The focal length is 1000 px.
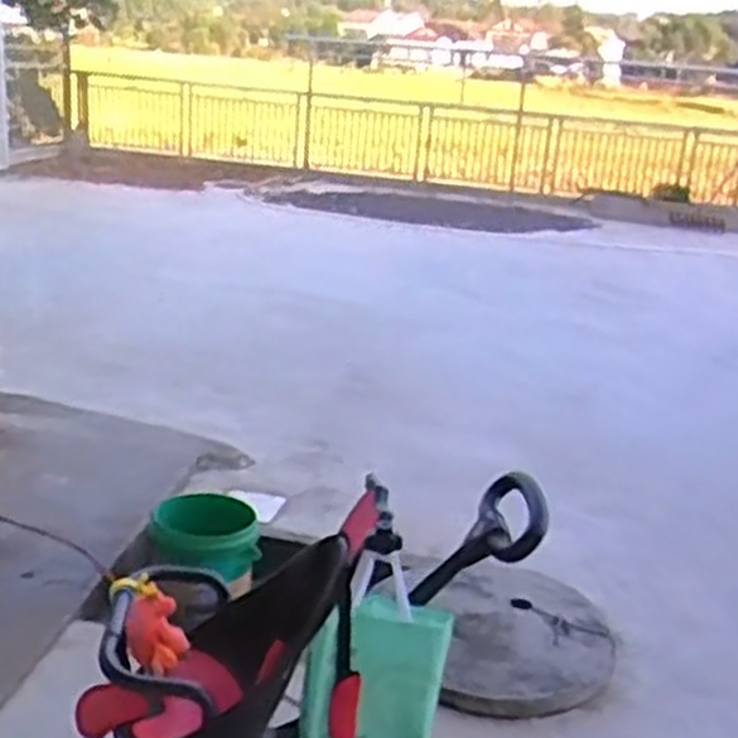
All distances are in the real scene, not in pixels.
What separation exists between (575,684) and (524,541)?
52.54 inches

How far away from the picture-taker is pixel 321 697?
5.458 ft

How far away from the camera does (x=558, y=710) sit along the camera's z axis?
2.660m

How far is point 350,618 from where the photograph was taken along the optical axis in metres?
1.629

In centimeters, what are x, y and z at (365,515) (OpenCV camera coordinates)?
(-0.7, 25.9, 169.6)

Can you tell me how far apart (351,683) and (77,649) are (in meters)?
1.279

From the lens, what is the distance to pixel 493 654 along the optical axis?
2.739 m

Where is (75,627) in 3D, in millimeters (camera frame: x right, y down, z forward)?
(-811, 730, 2730)

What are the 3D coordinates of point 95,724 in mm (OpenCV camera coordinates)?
(-481, 636, 1732)

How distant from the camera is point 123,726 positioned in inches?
68.82

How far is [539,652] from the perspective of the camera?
280.7 centimetres

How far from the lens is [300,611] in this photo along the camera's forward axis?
182.1 centimetres

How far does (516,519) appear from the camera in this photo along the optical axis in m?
1.829

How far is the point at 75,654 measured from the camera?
8.675 feet
